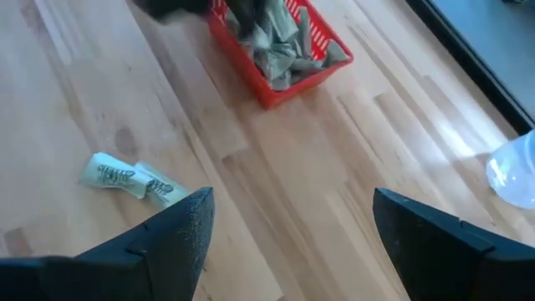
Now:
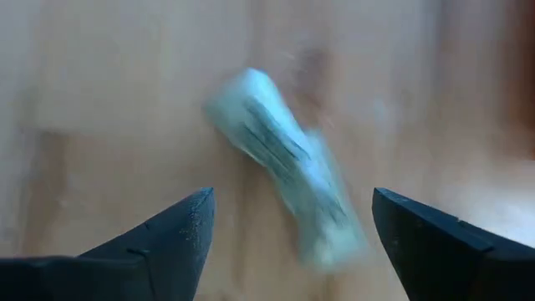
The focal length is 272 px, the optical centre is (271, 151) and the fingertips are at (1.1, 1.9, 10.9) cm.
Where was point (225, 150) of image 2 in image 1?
[98, 192]
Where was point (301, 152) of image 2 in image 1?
[131, 173]
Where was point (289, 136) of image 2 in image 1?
[123, 169]
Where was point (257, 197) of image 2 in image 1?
[123, 201]
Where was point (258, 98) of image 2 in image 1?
[103, 163]
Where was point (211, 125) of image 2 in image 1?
[87, 186]
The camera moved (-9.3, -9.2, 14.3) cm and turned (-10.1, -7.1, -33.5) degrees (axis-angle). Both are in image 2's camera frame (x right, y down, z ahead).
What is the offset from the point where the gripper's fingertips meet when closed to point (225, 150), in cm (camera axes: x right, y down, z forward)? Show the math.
Same point in image 1: (98, 192)
Lens distortion: small
Without the rotation = (98, 192) rotated by (10.1, 7.1, 33.5) degrees = (157, 57)
Parallax in y = 57 - 150 = -93 px
Pixels from centre = 57 - 151 = -94 px
Depth = (focal length * move down - pixels from centre * move ahead) / parallax = (272 * (-9.2) - (-94) * 14.3) / (-93) = (-2502.4 - (-1344.2)) / (-93) = -1158.2 / (-93) = 12.5 cm
Right of the camera = (x - centre x) * depth / focal length = (225 - 271) * 12.5 / 272 = -2.1 cm
Down from the camera = (y - centre y) * depth / focal length = (150 - 151) * 12.5 / 272 = 0.0 cm
Offset = (right, down, depth) - fingertips = (-2.1, 0.0, 12.5) - (1.1, 1.9, 10.9) = (-3.2, -1.9, 1.6) cm
Between the fingers? no
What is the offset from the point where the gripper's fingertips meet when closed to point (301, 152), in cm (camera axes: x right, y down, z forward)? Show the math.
Same point in image 1: (131, 173)
Lens distortion: small
Without the rotation = (131, 173) rotated by (10.1, 7.1, 33.5) degrees = (191, 58)
Parallax in x = 191 - 301 = -110 px
Pixels from centre = 191 - 271 = -80 px
Depth = (focal length * move right - pixels from centre * move ahead) / parallax = (272 * (-9.3) - (-80) * 14.3) / (-110) = (-2529.6 - (-1144)) / (-110) = -1385.6 / (-110) = 12.6 cm
Right of the camera = (x - centre x) * depth / focal length = (301 - 271) * 12.6 / 272 = 1.4 cm
Down from the camera = (y - centre y) * depth / focal length = (152 - 151) * 12.6 / 272 = 0.0 cm
Offset = (right, down, depth) - fingertips = (1.4, 0.0, 12.6) - (1.1, 1.9, 10.9) = (0.3, -1.9, 1.7) cm
Between the fingers? no
